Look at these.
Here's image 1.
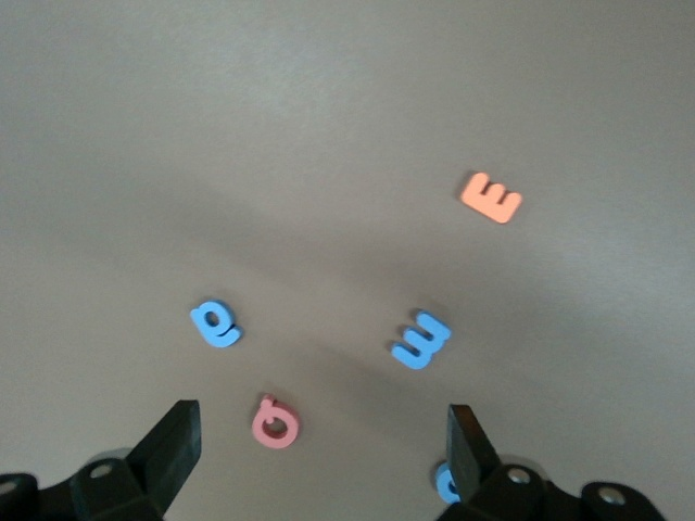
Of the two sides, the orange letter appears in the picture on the right.
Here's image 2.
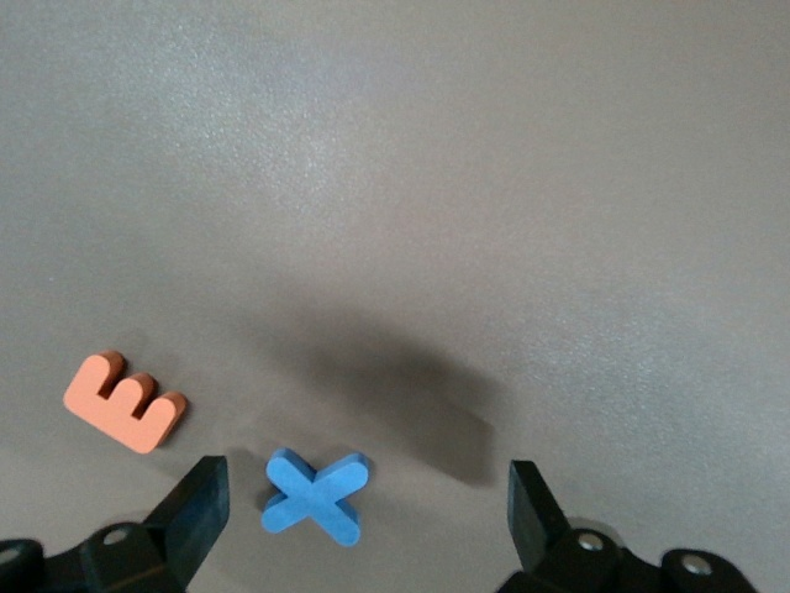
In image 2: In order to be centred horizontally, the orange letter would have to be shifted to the right.
